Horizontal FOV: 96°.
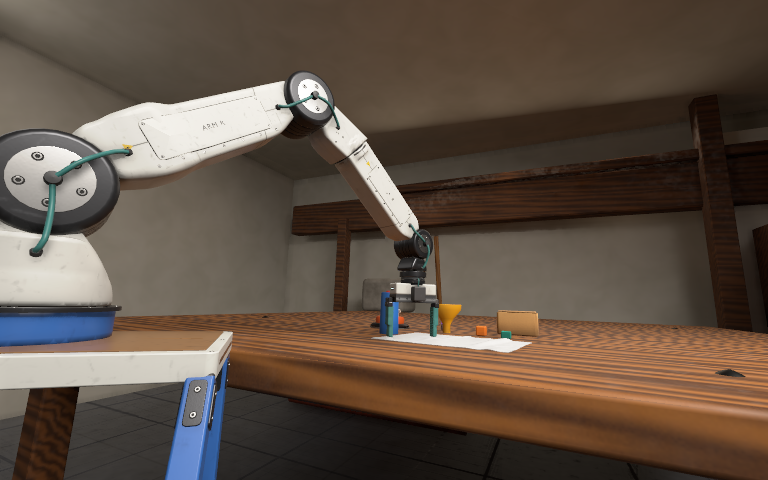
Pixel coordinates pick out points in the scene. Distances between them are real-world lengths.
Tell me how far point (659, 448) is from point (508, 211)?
3.317m

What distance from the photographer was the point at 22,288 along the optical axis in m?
0.370

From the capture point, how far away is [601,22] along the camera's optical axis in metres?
2.187

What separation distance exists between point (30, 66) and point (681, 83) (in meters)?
5.059

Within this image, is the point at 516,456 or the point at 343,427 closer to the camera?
the point at 516,456

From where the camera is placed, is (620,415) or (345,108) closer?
(620,415)

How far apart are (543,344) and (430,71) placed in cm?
240.4

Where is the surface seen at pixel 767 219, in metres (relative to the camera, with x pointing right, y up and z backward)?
(3.047, 0.163, -2.728)

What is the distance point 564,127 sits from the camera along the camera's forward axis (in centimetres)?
348.2

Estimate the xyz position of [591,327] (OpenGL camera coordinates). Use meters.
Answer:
(1.070, -0.451, -1.770)

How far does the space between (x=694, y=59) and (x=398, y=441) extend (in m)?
3.391

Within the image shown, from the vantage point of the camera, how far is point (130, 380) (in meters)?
0.342

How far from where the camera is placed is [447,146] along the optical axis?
3987 millimetres

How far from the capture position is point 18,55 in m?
2.541

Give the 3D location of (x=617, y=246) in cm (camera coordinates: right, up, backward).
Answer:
(228.6, -6.4, -336.3)

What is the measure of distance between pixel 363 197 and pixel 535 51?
92.22 inches

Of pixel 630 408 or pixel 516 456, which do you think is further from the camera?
pixel 516 456

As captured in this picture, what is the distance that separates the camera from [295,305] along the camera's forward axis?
4.886 metres

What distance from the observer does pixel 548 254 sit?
361.1 cm

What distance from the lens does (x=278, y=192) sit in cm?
497.9

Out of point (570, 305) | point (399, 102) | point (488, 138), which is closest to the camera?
point (399, 102)

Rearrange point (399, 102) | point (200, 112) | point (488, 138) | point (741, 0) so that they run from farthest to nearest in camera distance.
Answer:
1. point (488, 138)
2. point (399, 102)
3. point (741, 0)
4. point (200, 112)

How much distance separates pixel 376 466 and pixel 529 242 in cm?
272.6
